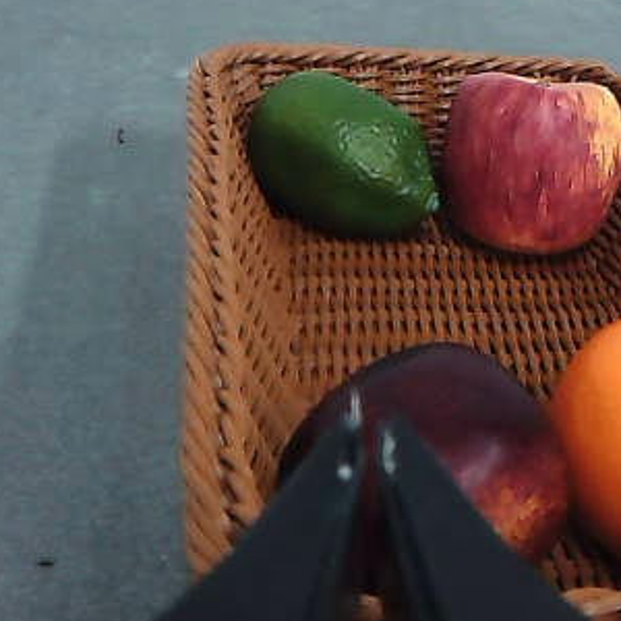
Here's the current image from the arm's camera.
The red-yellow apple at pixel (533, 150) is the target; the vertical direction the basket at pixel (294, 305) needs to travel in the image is up.
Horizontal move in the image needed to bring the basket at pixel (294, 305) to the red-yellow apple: right.
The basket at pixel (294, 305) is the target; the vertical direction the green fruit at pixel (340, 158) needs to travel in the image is down.
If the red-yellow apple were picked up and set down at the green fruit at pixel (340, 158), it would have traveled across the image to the left.
